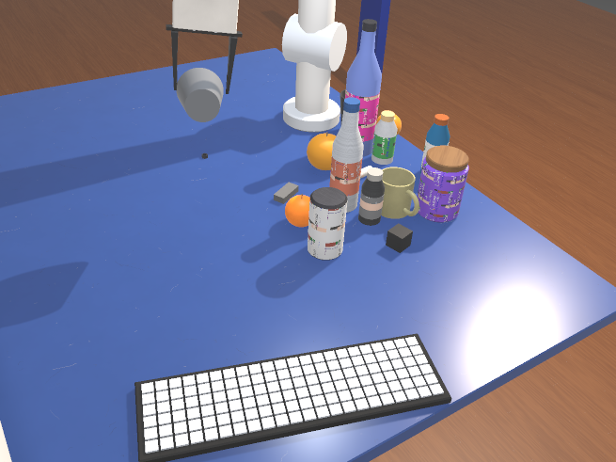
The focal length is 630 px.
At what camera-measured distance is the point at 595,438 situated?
6.343ft

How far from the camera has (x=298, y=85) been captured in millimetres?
1504

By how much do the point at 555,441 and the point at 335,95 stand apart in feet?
4.126

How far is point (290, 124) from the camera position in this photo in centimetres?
153.8

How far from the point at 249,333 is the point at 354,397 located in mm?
207

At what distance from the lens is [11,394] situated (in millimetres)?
885

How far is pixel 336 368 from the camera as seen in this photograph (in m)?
0.921

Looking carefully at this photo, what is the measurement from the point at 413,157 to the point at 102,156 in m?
0.700

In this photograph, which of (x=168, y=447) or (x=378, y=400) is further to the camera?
(x=378, y=400)

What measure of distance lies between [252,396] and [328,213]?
13.64 inches

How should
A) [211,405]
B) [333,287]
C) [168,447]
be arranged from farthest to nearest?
[333,287]
[211,405]
[168,447]

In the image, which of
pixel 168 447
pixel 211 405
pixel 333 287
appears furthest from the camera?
pixel 333 287

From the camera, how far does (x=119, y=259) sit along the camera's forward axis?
1.124 metres

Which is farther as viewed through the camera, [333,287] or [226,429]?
[333,287]

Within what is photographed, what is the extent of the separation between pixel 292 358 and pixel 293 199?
1.190 ft

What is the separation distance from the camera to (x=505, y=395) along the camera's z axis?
205.6 cm

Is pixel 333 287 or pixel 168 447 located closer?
pixel 168 447

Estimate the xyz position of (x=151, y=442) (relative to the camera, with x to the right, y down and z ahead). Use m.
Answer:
(-0.201, 0.273, 0.813)

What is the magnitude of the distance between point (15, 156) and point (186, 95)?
0.564m

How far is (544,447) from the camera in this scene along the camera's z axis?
1.903m

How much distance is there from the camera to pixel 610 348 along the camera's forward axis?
2.241m

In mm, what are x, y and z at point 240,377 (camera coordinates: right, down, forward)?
(-97, 211, 901)

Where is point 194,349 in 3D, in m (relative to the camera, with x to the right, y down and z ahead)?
(-0.174, 0.181, 0.963)
